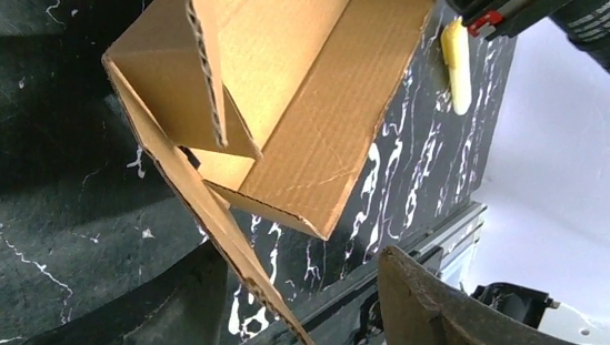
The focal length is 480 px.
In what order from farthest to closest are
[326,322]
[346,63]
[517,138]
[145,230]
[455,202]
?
[517,138] → [455,202] → [326,322] → [346,63] → [145,230]

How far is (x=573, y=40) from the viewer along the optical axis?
10.17 inches

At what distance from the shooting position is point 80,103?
17.0cm

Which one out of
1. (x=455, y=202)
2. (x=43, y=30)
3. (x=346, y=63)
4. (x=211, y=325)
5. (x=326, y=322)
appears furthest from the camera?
(x=455, y=202)

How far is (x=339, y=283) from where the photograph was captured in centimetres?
39.6

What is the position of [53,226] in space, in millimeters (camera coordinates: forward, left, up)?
(173, 91, -20)

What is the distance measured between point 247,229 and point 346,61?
0.349 ft

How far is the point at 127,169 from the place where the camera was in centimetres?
19.3

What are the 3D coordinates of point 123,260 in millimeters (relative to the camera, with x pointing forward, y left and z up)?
(203, 77, -37)

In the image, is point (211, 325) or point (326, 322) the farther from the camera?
point (326, 322)

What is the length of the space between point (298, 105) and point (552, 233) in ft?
1.975

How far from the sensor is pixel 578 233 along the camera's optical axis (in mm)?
684

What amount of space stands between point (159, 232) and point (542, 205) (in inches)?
25.34

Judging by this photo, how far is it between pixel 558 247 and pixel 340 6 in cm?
59.8

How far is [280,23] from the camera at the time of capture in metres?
0.230

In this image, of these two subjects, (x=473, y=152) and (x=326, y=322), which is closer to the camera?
(x=326, y=322)

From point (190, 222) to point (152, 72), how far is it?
10.1 cm

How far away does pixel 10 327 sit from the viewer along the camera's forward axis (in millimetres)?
169

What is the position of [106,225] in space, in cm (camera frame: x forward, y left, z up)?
(19.2, 8.0, -2.1)

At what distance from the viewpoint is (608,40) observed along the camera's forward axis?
24.2cm

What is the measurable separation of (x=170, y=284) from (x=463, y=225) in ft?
2.133

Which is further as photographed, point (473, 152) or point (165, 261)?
point (473, 152)

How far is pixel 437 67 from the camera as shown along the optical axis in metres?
0.439
